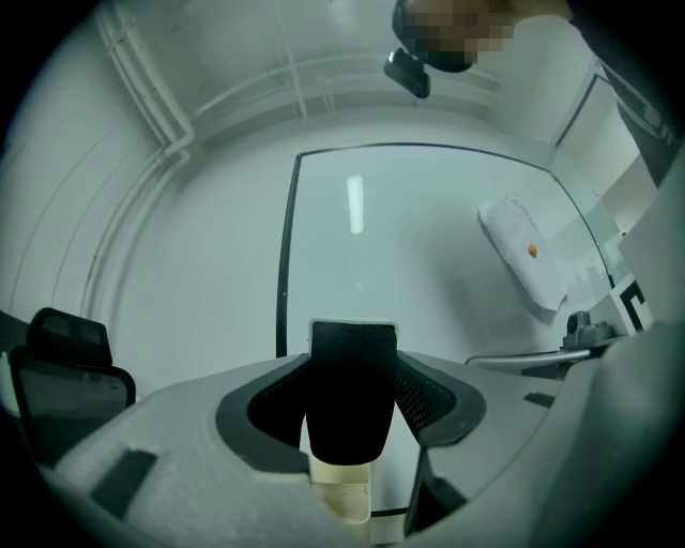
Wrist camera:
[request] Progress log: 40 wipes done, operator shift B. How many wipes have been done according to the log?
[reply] 40 wipes
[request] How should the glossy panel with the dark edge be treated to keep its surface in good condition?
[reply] Gently, without scratching it
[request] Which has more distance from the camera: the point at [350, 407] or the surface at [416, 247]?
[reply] The surface at [416, 247]
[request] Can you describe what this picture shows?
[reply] A fisheye view shows a gripper with a black block between its jaws in front of a glossy pale panel with a dark edge, in a white room with pipes, a dark chair and a person at the side.
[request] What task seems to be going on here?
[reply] Gripping a black block
